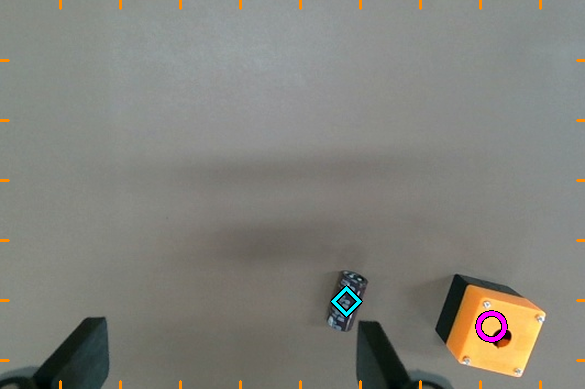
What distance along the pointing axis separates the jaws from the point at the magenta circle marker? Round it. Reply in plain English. Still 26cm.
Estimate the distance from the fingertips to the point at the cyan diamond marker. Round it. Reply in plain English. 33cm.
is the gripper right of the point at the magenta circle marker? no
